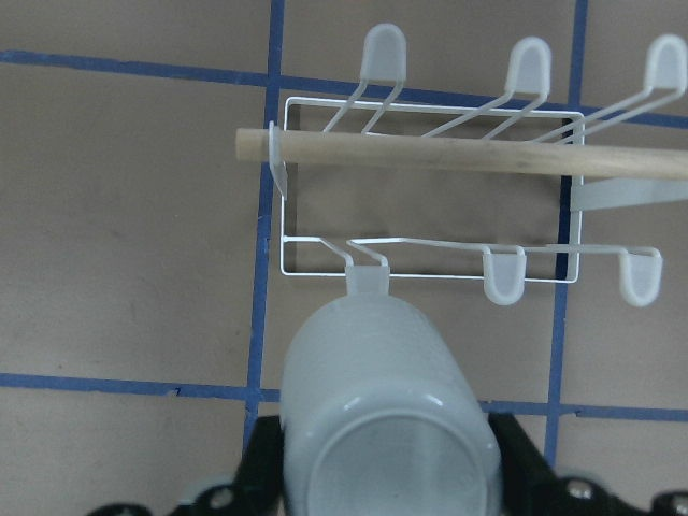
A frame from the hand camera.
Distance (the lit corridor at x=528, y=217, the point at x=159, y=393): lit corridor not found
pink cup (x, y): no pink cup visible
